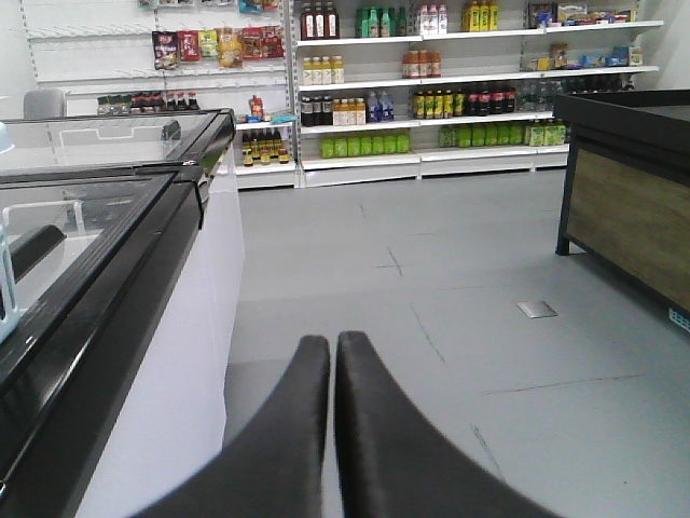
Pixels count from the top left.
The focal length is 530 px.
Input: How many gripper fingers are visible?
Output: Two fingers
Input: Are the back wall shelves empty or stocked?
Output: The back wall shelves are stocked with bottles, jars and packets.
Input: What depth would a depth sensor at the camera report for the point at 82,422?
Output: About 35.1 cm
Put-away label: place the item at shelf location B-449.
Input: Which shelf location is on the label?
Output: The label gives shelf location B-449.
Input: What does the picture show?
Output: A simulated-looking shop interior with stocked shelves along the back wall, a black-topped counter on the left, a wooden-sided unit on the right and a gray floor, with dark gripper fingers at the bottom.
